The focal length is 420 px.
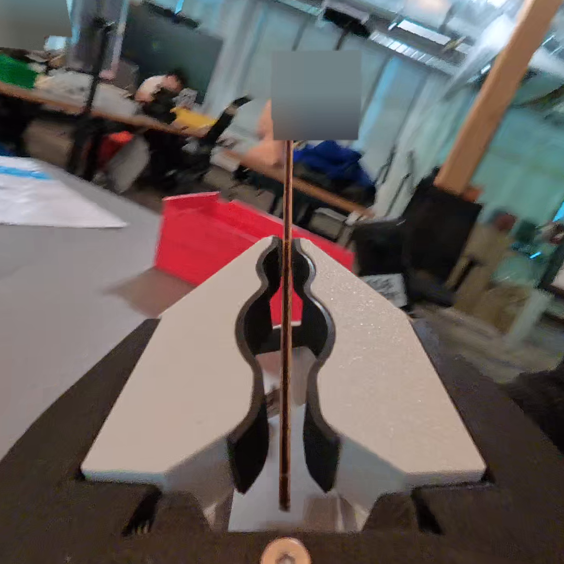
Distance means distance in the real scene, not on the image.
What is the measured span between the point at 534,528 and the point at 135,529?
0.055 m

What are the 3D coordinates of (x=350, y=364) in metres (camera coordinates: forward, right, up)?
(0.083, 0.014, -0.016)

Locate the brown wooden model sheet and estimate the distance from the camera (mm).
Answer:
[286,320], 174 mm

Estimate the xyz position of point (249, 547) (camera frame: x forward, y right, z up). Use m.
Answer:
(0.052, -0.004, -0.033)

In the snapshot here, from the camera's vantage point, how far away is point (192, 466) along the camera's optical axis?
0.216 ft

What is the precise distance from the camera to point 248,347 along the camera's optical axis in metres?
0.090

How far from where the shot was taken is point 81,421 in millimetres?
73

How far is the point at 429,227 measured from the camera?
2.677m

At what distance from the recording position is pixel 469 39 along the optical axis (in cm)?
487.0

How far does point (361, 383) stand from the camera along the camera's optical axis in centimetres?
7.9

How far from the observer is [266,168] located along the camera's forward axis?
6.218 ft

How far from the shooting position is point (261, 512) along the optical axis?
30.0 cm
